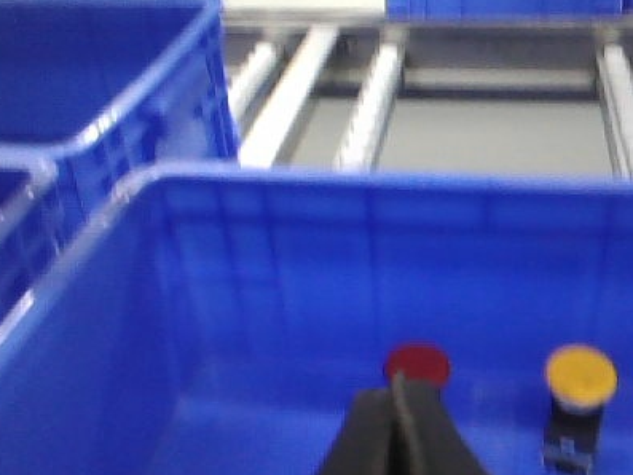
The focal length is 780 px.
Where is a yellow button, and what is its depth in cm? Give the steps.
Pixel: (581, 372)
Edges: (547, 376), (616, 376)
Size in the image = 616 - 547 = 69 px
True size ≈ 3.7 cm
Depth = focal length · true size / size in the image = 780 · 3.7 / 69 = 41.8 cm
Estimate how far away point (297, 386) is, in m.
0.540
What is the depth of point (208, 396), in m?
0.537
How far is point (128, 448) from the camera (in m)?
0.460
